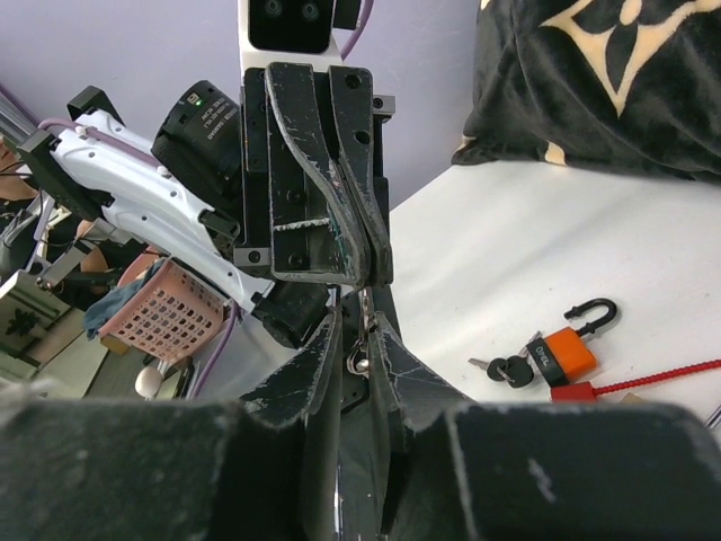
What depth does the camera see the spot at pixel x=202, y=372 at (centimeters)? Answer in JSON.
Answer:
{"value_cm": 84.2}
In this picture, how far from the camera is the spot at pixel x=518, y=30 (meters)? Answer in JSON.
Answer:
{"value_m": 0.430}
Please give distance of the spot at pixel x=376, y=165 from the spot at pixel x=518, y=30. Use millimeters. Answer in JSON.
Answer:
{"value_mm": 324}
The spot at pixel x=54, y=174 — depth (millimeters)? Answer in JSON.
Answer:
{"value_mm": 411}
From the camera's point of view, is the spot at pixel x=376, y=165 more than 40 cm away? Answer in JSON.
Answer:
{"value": false}
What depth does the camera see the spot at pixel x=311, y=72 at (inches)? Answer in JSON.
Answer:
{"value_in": 7.9}
